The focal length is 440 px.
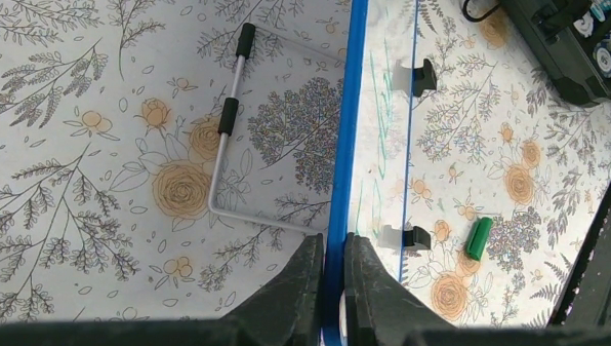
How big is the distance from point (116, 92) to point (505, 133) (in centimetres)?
35.8

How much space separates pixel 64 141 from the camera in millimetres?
287

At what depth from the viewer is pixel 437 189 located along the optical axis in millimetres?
391

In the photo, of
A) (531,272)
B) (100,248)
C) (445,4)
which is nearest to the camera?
(100,248)

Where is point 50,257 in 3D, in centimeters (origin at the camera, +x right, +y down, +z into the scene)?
(-14.9, 5.0, 27.0)

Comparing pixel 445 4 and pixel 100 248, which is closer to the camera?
pixel 100 248

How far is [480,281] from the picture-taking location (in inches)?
15.27

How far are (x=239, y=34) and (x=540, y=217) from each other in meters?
0.343

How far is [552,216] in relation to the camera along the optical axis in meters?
0.443

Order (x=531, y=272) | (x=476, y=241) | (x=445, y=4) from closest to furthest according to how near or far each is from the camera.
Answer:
(x=476, y=241) < (x=531, y=272) < (x=445, y=4)

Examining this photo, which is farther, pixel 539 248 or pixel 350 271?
pixel 539 248

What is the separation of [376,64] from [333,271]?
9.5 cm

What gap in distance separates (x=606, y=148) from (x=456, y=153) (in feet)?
0.795

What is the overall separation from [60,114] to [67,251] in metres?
0.085

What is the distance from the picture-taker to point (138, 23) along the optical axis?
320mm

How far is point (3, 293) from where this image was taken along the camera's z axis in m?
0.258

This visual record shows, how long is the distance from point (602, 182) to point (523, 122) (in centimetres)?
13.8

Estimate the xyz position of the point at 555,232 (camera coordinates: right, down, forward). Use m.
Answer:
(0.264, 0.063, 0.440)

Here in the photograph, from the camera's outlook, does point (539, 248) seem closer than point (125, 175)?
No

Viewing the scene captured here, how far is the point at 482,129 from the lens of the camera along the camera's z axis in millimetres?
428

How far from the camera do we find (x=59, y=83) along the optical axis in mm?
293

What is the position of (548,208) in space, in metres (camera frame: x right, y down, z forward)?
(0.258, 0.038, 0.443)

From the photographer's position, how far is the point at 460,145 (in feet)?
1.356
